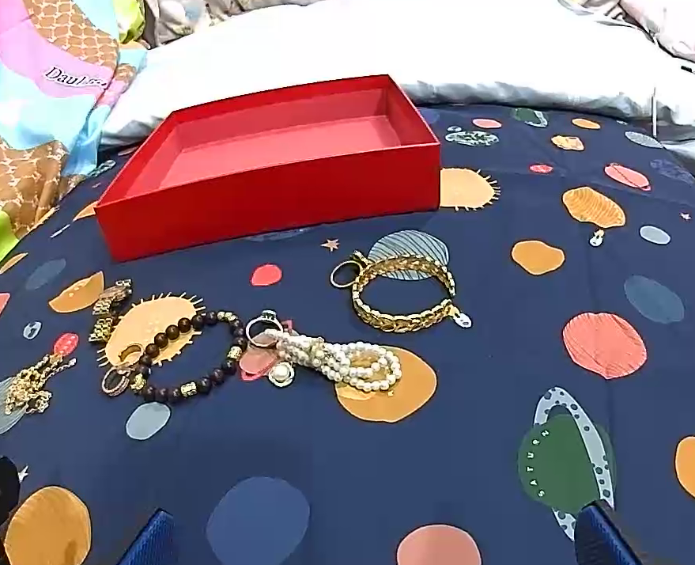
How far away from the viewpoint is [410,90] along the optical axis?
0.54 m

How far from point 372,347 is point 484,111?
400mm

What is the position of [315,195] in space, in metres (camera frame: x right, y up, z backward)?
(-0.021, 0.058, -0.323)

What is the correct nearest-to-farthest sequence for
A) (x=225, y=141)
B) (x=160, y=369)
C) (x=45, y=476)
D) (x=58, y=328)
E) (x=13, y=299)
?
(x=45, y=476) < (x=160, y=369) < (x=58, y=328) < (x=13, y=299) < (x=225, y=141)

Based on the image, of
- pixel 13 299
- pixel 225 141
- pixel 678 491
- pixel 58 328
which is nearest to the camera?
pixel 678 491

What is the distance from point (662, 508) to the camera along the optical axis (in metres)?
0.15

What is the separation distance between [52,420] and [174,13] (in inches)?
50.63

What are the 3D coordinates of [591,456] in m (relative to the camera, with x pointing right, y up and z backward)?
(0.100, -0.069, -0.174)

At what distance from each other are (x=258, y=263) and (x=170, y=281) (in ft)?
0.20

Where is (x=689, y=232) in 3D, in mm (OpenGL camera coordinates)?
(256, 51, -308)

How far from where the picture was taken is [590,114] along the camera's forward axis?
0.53 m

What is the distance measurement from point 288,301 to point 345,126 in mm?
288

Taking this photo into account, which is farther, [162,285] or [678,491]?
[162,285]

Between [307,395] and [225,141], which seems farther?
[225,141]

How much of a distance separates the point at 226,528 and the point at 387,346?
11.7 centimetres

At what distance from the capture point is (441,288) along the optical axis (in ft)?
0.90

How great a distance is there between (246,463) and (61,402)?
0.414ft

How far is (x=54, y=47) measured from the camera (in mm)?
646

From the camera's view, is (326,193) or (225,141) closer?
(326,193)

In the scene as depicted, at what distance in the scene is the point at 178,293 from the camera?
30.0 cm

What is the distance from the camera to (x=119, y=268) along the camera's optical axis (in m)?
0.33

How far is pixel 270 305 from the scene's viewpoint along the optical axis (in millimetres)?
279

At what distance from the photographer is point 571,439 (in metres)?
0.18
